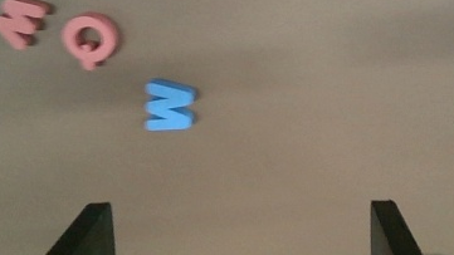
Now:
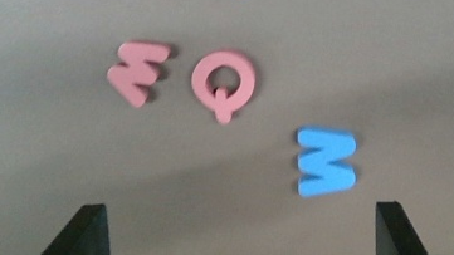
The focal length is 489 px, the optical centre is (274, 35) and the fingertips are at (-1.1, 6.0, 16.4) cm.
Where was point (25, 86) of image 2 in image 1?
out of view
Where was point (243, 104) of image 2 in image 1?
[105, 58]
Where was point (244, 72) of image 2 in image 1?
[106, 34]
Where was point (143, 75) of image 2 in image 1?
[23, 26]
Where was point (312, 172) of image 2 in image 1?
[157, 114]
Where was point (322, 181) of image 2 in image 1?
[165, 121]
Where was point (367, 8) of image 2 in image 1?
out of view
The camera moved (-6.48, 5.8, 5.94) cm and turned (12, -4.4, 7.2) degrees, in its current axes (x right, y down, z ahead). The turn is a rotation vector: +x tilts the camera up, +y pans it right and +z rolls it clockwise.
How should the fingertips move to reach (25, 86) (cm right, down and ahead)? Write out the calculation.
Match in image 1: out of view, so can't triangulate
Estimated depth ≈ 26.3 cm
Right of the camera = (x − centre x) × depth / focal length = (25 − 274) × 26.3 / 489 = -13.4 cm
Down from the camera = (y − centre y) × depth / focal length = (86 − 35) × 26.3 / 489 = 2.7 cm
Offset = (right, down, depth) − fingertips = (-13.4, 2.7, 26.3) − (-1.1, 6.0, 16.4) = (-12.3, -3.3, 9.9) cm
If I closed now, would that point be between the fingertips? no
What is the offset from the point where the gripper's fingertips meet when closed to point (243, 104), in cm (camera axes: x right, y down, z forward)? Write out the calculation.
Match in image 1: (105, 58)
Lens distortion: small
With the camera's turn undone = (105, 58) rotated by (-12, 4.4, -7.2) degrees = (151, 181)
Parallax in x = 151 − 243 = -92 px
Pixels from centre = 151 − 274 = -123 px
Depth = (focal length × move right − pixels from centre × move ahead) / parallax = (489 × (-6.48) − (-123) × 5.94) / (-92) = (-3168.72 − (-730.62)) / (-92) = -2438.1 / (-92) = 26.5 cm
Right of the camera = (x − centre x) × depth / focal length = (243 − 274) × 26.5 / 489 = -1.7 cm
Down from the camera = (y − centre y) × depth / focal length = (104 − 35) × 26.5 / 489 = 3.7 cm
Offset = (right, down, depth) − fingertips = (-1.7, 3.7, 26.5) − (-1.1, 6.0, 16.4) = (-0.6, -2.3, 10.1) cm
If I closed now, would that point be between the fingertips? no
